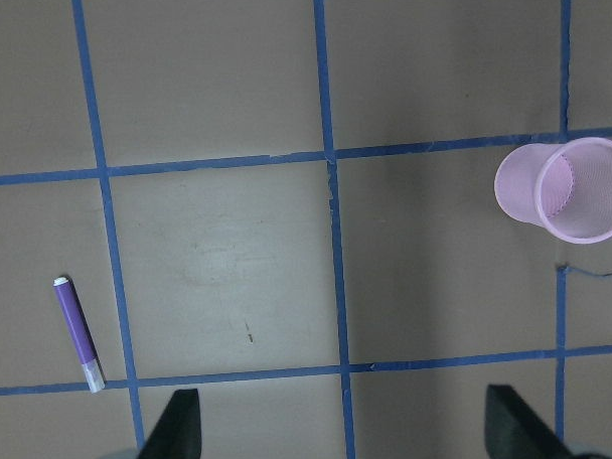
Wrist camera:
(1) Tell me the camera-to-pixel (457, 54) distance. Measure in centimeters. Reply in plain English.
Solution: About 46.9 centimeters from the camera.
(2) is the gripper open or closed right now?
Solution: Open
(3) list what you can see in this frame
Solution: A purple pen-like stick with a pale end, a pink cup on its side, a grey surface with a blue line grid, and two dark gripper fingers.
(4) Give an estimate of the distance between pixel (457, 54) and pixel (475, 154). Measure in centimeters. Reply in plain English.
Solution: Around 10.2 centimeters.
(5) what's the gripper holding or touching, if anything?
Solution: Nothing
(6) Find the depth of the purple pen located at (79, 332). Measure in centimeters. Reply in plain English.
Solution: Its depth is about 50.9 centimeters.
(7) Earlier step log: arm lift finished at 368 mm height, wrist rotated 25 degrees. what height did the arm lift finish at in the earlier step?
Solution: 368 mm
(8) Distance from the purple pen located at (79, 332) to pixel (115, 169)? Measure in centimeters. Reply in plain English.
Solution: Roughly 18.3 centimeters.
